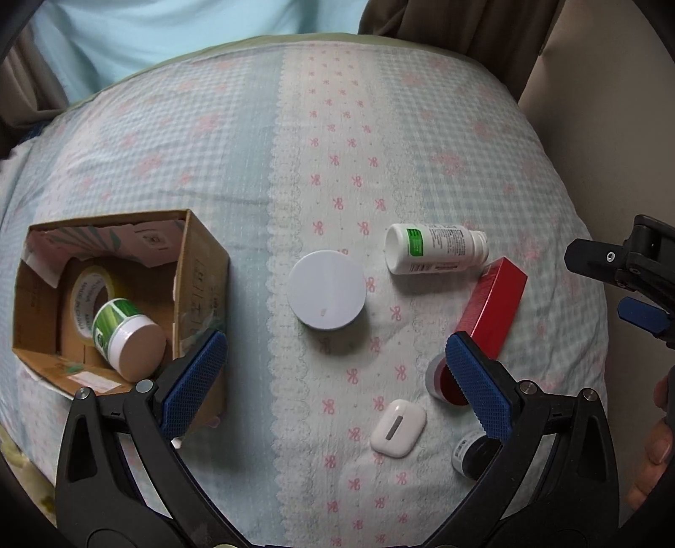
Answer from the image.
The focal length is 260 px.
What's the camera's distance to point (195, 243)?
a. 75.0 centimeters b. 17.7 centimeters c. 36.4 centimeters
b
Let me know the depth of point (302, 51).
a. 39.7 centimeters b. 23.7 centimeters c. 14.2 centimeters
a
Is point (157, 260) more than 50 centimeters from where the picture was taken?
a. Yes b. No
b
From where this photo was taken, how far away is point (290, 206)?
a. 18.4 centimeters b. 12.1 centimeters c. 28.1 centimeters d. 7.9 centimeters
c
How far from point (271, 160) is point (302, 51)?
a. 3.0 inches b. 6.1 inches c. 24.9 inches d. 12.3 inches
d
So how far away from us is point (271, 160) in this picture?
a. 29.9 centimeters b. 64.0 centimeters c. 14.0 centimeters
a
